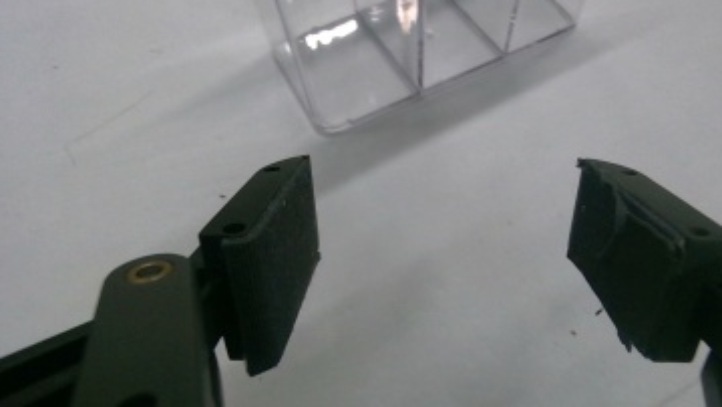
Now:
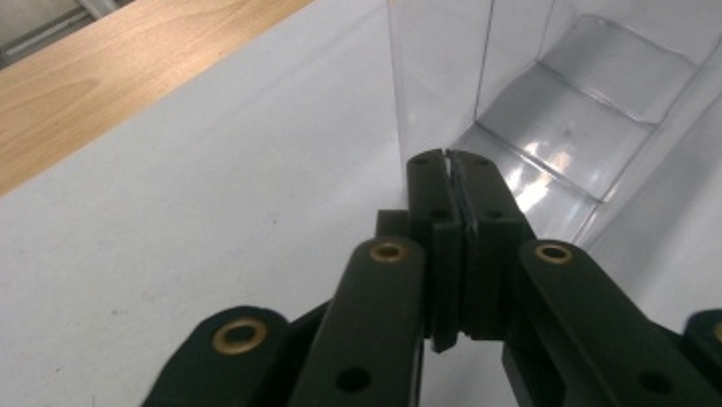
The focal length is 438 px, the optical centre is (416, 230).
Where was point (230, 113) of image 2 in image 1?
out of view
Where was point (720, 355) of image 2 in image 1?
on the gripper
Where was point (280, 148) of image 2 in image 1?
out of view
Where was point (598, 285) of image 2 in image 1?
on the gripper
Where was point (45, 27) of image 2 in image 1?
out of view
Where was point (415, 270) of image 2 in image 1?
on the gripper
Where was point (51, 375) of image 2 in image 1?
out of view
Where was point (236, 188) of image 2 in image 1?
out of view
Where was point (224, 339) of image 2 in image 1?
on the gripper
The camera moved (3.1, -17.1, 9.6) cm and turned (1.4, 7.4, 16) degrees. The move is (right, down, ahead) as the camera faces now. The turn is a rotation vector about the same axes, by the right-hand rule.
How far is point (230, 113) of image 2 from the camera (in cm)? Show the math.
Same point in image 1: out of view, so can't triangulate
Depth by eye ≈ 17.2 cm
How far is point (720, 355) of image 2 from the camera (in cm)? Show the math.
Same point in image 1: it moves with the camera, so can't triangulate
Depth by eye ≈ 5.9 cm
